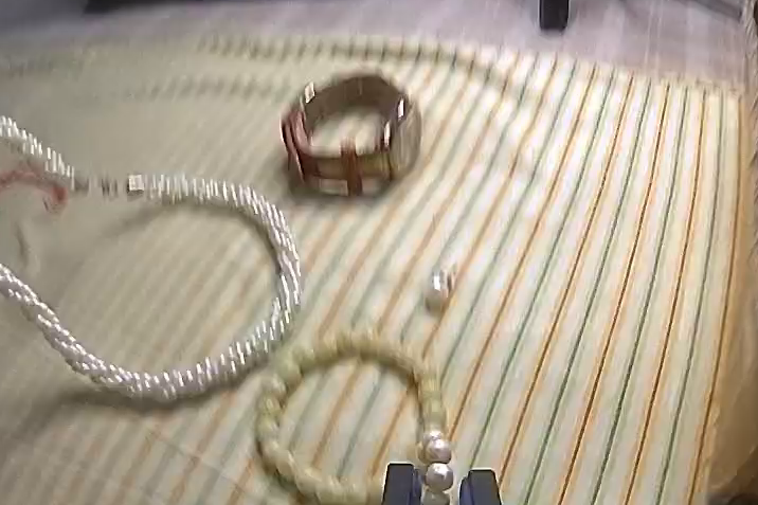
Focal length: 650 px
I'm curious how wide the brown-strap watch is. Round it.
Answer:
0.06m
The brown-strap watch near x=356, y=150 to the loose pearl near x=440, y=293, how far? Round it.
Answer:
0.07m
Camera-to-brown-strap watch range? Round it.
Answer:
0.25m
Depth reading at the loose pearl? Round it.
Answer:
0.22m
